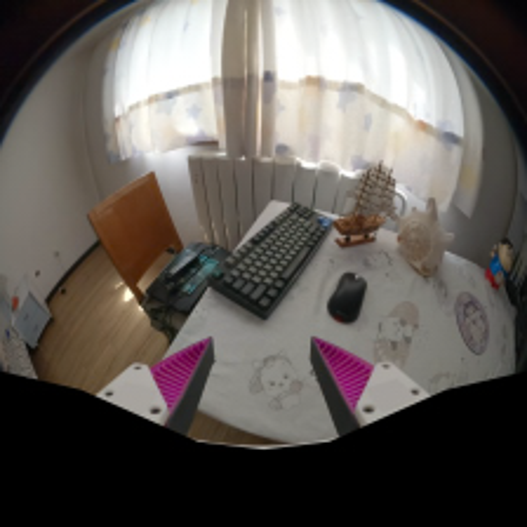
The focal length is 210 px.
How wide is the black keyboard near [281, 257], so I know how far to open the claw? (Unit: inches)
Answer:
5.3 in
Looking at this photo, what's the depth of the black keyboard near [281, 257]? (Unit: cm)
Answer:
42.5 cm
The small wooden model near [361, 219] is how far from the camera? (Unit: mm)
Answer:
462 mm
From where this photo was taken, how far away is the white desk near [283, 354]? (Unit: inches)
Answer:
12.3 in
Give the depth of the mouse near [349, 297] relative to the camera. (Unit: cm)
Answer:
36.7 cm
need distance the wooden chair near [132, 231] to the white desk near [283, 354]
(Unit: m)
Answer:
0.674 m
